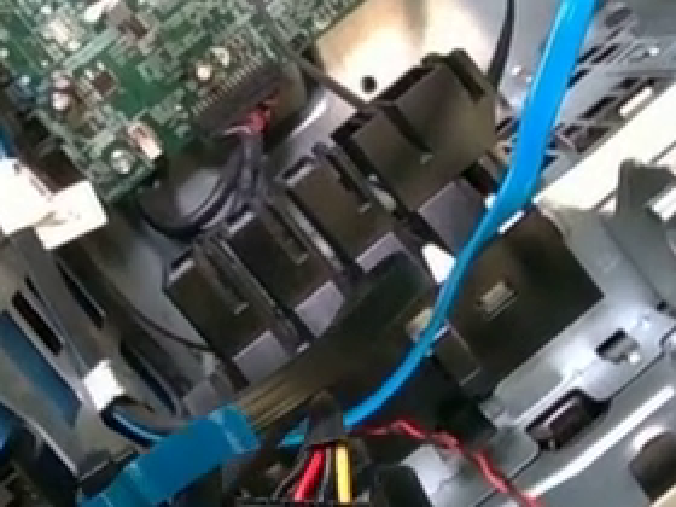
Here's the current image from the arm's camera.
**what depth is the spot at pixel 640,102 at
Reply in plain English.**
Looks like 0.258 metres.

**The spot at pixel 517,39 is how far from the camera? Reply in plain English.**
0.336 metres, roughly.

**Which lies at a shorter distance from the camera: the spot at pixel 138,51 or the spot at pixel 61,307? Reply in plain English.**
The spot at pixel 61,307 is nearer the lens.

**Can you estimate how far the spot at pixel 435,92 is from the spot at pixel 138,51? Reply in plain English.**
0.109 metres

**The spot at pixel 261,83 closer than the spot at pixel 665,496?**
No

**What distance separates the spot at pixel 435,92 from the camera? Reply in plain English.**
It's 0.246 metres away.

